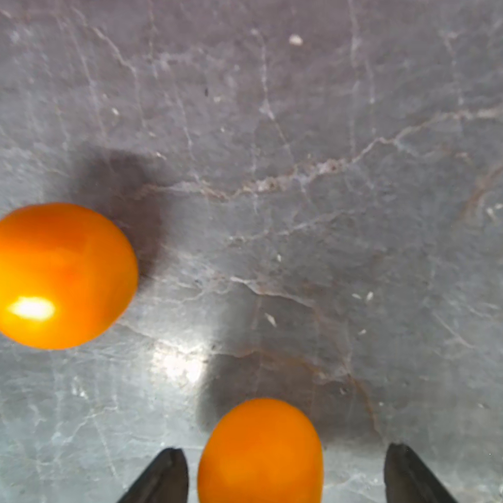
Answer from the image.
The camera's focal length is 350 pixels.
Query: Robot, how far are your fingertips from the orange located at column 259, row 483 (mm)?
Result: 17 millimetres
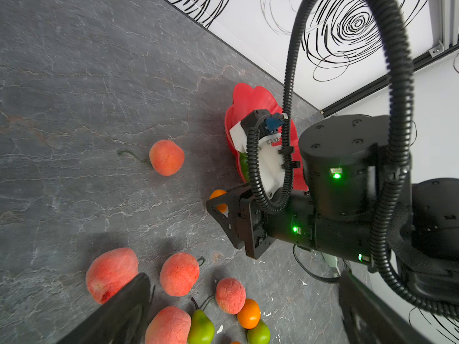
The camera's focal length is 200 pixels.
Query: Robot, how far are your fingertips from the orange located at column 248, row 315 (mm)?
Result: 227 millimetres
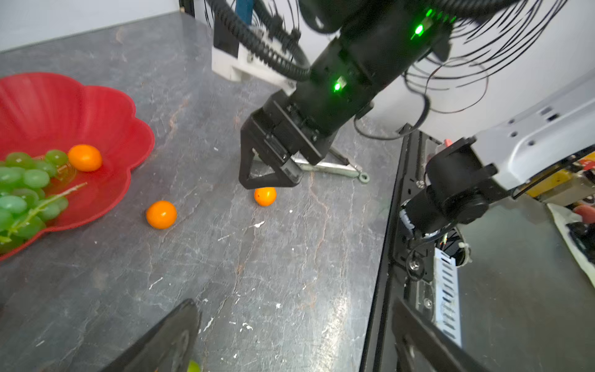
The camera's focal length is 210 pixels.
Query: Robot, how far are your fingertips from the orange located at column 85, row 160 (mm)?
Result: 320 millimetres
